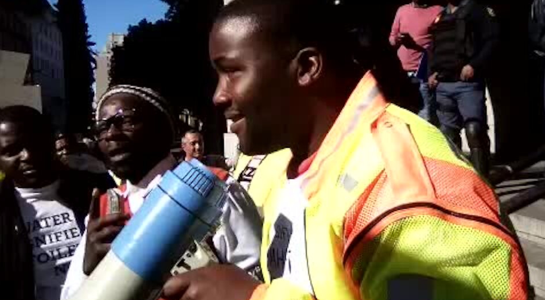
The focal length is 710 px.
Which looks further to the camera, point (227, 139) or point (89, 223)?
point (227, 139)

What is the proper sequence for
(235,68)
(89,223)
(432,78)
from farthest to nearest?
(432,78) > (89,223) > (235,68)

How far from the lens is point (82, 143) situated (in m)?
10.9

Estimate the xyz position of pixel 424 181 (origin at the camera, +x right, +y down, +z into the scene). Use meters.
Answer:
(0.23, 0.05, 1.09)

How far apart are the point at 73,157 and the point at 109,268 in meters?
4.30

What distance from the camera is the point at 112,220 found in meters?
1.87

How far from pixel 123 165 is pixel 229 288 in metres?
1.70

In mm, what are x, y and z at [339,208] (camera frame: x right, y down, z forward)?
(112, 98, 1184)

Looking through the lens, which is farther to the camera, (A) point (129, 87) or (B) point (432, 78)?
(B) point (432, 78)

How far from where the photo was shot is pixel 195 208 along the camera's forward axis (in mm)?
1052

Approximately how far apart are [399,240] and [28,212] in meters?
2.40

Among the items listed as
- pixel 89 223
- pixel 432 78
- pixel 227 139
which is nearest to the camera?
pixel 89 223

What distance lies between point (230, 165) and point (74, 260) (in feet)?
15.1

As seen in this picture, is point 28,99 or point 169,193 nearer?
point 169,193

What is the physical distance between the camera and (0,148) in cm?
331

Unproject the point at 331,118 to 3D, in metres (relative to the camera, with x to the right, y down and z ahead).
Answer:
(0.11, -0.06, 1.39)

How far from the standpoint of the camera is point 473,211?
1062mm

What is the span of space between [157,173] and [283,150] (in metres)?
1.08

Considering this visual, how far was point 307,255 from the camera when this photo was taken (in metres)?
1.25

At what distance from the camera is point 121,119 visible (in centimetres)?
282

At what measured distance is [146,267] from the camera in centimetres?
101

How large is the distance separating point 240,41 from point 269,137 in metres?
0.19

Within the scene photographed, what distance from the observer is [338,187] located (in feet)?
3.98
